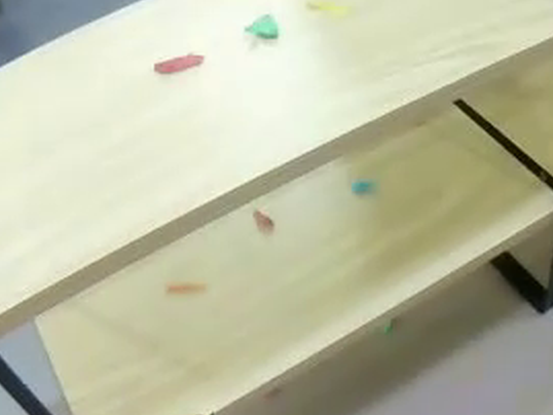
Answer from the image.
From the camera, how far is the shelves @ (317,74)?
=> 423 millimeters
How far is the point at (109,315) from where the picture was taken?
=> 562 millimeters
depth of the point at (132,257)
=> 370 millimeters
